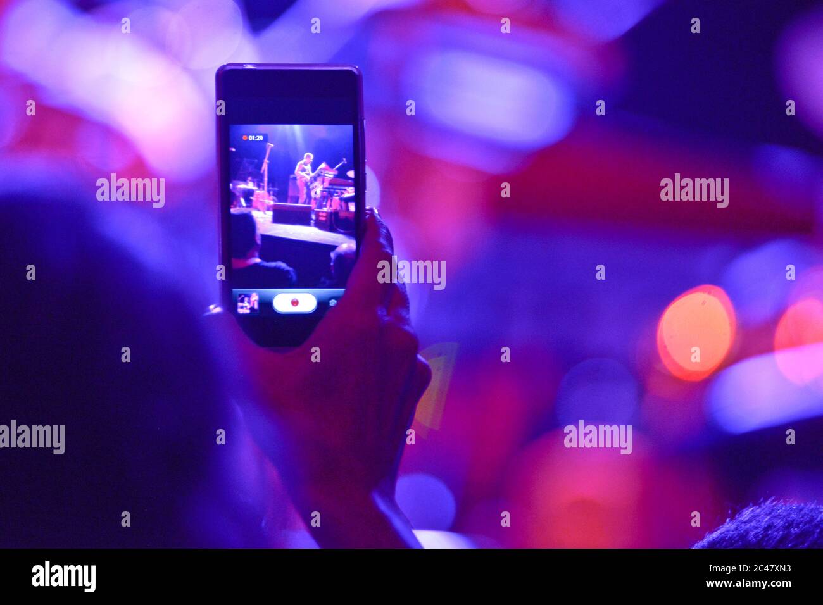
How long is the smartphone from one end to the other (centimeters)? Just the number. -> 13.9
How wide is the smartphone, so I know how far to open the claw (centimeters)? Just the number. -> 7.1
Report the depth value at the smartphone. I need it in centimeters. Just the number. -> 42.6
